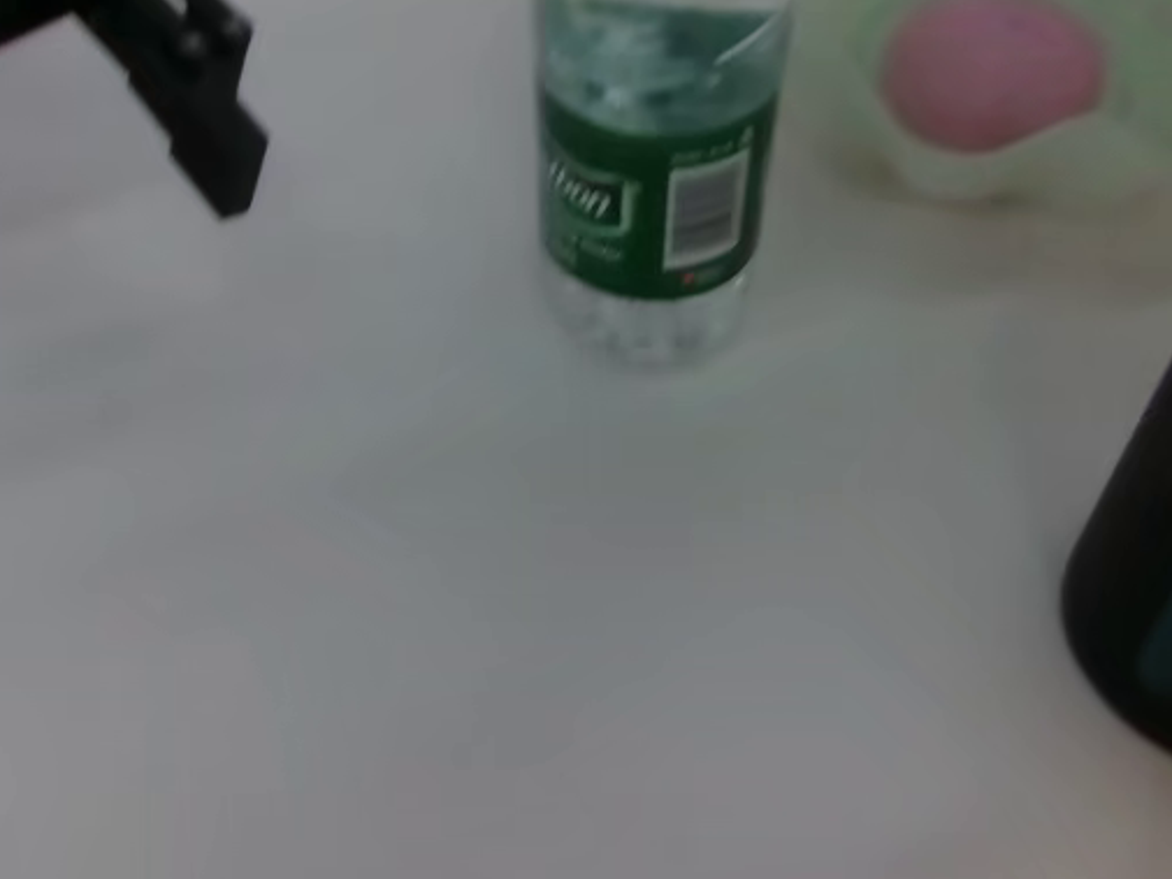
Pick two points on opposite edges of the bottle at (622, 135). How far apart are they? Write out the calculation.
Physical size ~ 5.9 cm
Edges: (539, 135), (773, 135)
Size in the image = 773 - 539 = 234 px
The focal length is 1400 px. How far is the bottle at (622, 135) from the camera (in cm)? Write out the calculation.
Distance = focal length * physical size / size in the image = 1400 * 5.9 / 234 = 35.3 cm
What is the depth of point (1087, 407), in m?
0.399
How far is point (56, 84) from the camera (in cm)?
44.7
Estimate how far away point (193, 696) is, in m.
0.323
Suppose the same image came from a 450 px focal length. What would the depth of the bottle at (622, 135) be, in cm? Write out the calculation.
Distance = focal length * physical size / size in the image = 450 * 5.9 / 234 = 11.3 cm
